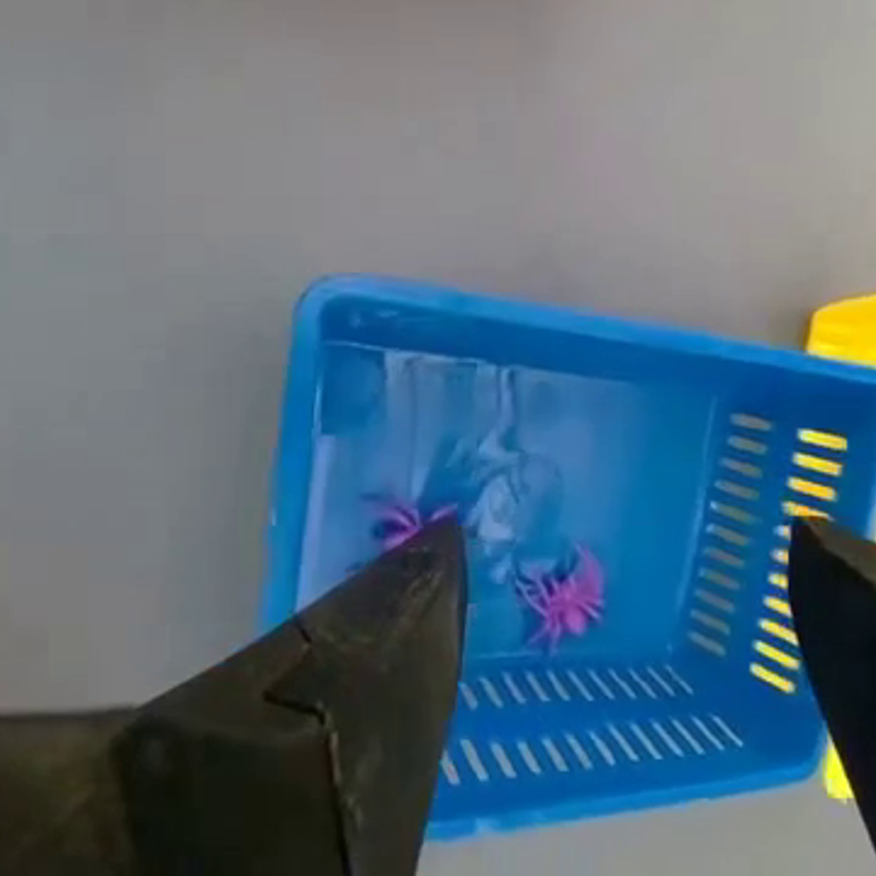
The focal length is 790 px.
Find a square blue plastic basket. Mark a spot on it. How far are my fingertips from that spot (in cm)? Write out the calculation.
Where the fingertips would meet: at (626, 569), depth ≈ 10.9 cm
Square blue plastic basket: at (509, 463), depth ≈ 21.9 cm
Forward = object depth − fingertip depth = 21.9 − 10.9 = 11.0 cm
Right of the fingertips ≈ -2.2 cm
Down from the fingertips ≈ -1.1 cm
Total distance = √(forward² + right² + down²) = √(11.0² + (-2.2)² + (-1.1)²) = 11.3 cm
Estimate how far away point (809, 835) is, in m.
0.306
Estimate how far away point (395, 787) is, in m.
0.074
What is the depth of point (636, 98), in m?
0.219
